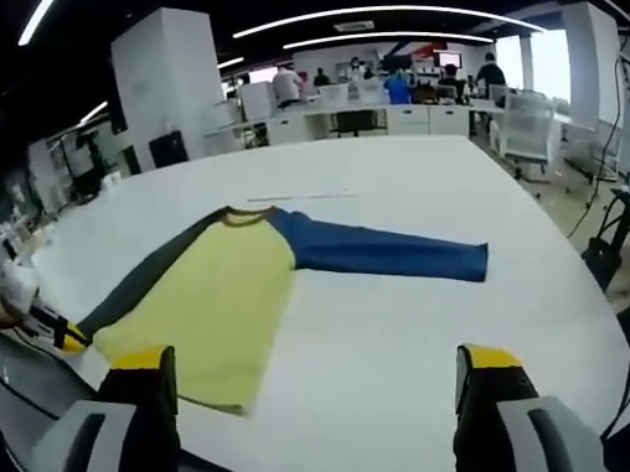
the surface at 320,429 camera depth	198 millimeters
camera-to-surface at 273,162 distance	951 millimeters
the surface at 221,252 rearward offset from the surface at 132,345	179 millimeters
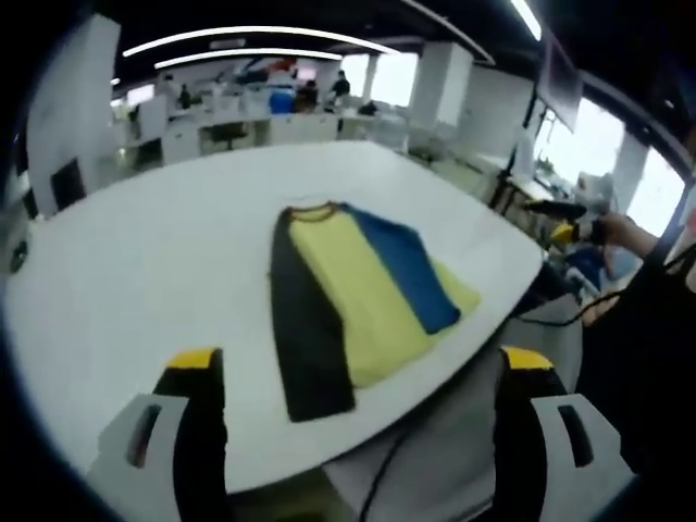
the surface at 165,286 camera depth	320 millimeters
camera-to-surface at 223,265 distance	392 millimeters
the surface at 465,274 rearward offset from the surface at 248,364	223 millimeters
